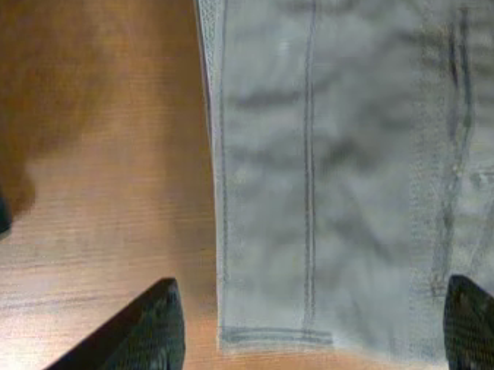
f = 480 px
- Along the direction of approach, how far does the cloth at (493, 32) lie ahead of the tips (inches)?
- 5.4 inches
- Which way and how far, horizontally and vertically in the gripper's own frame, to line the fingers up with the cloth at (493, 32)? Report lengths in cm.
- Right: 7.8 centimetres, up: 2.0 centimetres
